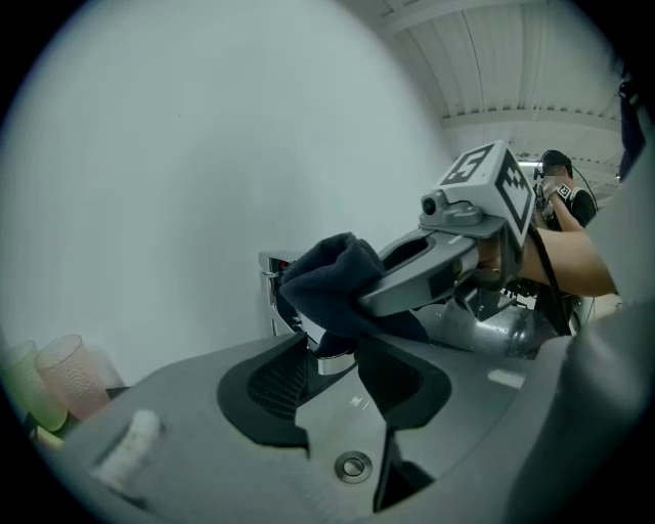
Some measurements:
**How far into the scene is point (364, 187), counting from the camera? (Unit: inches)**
approximately 15.5 inches

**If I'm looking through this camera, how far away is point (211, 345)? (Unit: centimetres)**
approximately 18.2 centimetres

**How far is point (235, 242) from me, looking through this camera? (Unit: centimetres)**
approximately 20.3 centimetres

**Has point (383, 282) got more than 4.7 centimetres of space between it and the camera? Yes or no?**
yes

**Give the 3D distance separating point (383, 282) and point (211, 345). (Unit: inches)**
approximately 10.1 inches

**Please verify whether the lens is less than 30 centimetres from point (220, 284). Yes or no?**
yes

